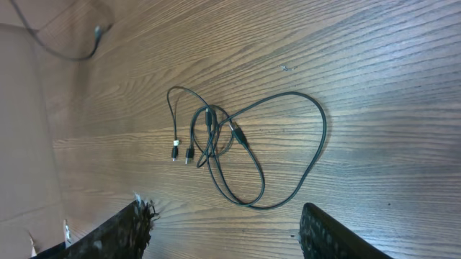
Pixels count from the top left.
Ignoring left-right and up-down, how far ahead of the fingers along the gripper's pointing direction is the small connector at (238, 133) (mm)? Around 286 mm forward.
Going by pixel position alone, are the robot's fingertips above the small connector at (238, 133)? No.
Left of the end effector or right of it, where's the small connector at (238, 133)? Right, no doubt.
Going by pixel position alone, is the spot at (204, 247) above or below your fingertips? The spot at (204, 247) appears below the fingertips in the camera image.
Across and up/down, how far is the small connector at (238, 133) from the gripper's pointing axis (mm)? Go 14 mm right and 102 mm down.
